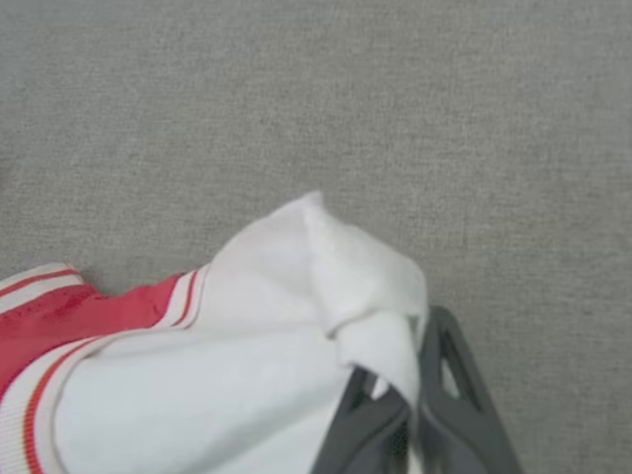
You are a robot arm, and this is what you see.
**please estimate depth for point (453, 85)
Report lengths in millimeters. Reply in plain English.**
Point (453, 85) appears at a camera distance of 258 mm.

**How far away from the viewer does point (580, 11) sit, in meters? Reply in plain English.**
The distance from the camera to point (580, 11) is 0.263 m.

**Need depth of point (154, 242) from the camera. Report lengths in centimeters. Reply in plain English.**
Measured from the camera, point (154, 242) is 26.0 cm away.

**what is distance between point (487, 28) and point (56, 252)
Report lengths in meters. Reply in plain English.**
The actual distance between point (487, 28) and point (56, 252) is close to 0.222 m.

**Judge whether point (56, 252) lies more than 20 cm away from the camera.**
yes

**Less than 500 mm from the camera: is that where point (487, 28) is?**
yes

